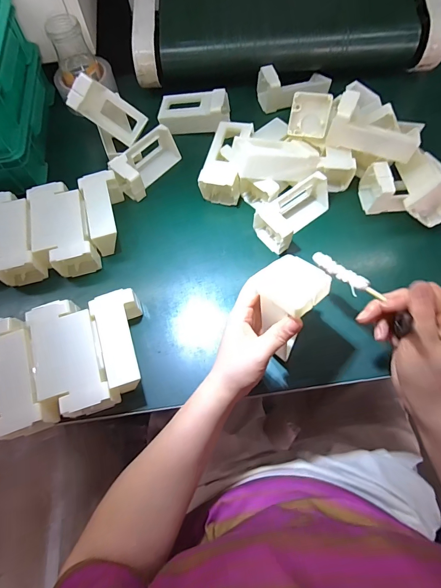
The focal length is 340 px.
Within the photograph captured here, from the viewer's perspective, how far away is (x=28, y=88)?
1.586 ft

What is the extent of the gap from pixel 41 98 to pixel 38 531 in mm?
693

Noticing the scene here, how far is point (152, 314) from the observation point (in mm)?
439

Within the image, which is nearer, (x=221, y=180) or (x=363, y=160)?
(x=221, y=180)

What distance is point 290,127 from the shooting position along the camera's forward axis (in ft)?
1.511

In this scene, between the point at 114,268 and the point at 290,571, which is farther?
the point at 114,268

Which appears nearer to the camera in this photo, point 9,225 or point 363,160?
point 9,225

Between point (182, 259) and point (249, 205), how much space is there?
0.419 ft

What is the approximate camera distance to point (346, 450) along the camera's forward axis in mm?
540

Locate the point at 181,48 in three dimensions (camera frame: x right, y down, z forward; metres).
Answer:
(-0.061, -0.385, 0.506)

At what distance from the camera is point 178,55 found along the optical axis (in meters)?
0.511

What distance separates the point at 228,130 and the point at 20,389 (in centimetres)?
41.7

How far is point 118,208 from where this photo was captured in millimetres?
501

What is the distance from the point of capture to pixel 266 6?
0.527 meters

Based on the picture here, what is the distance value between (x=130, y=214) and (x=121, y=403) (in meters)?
0.271

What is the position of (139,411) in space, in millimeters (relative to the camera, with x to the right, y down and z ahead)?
(-95, 135, 396)

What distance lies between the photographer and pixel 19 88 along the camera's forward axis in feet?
1.508

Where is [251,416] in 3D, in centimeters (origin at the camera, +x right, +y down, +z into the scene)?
(4.8, 19.3, 55.1)

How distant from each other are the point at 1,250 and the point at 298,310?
0.377 meters

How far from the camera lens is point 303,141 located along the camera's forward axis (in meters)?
0.467

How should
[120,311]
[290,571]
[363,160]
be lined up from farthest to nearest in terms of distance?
1. [363,160]
2. [120,311]
3. [290,571]

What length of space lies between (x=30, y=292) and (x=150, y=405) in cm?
23.4

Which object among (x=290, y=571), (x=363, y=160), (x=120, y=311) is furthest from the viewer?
(x=363, y=160)
